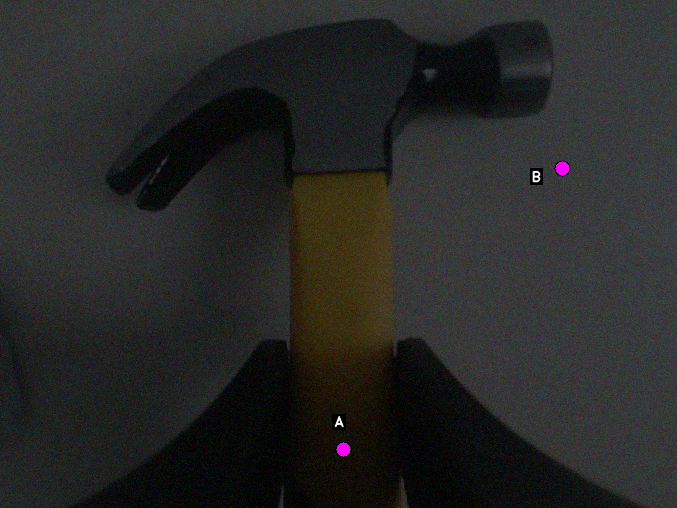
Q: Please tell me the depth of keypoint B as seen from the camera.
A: 0.153 m
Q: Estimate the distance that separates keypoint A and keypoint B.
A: 0.103 m
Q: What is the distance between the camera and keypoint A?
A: 0.100 m
